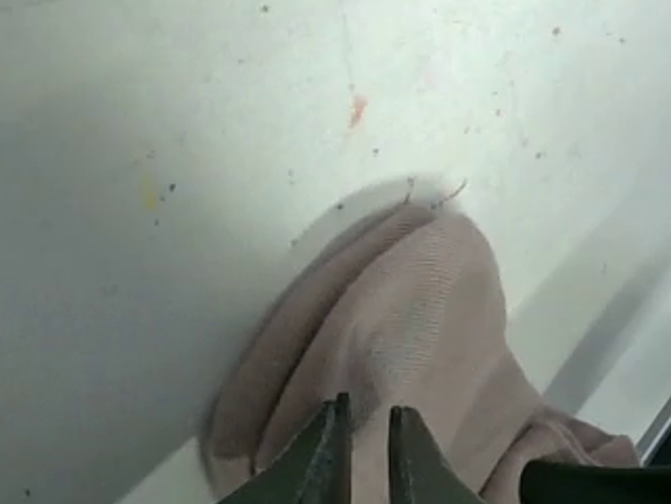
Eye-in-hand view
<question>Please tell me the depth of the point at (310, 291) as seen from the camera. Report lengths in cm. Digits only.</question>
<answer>16.2</answer>
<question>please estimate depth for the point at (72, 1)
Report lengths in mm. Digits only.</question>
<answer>111</answer>
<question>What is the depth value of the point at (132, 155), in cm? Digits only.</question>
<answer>12.5</answer>
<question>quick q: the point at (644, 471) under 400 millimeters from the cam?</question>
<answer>yes</answer>
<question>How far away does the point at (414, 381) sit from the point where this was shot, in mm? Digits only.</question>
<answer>176</answer>
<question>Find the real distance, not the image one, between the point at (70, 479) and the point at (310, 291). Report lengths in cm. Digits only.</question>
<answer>5.6</answer>
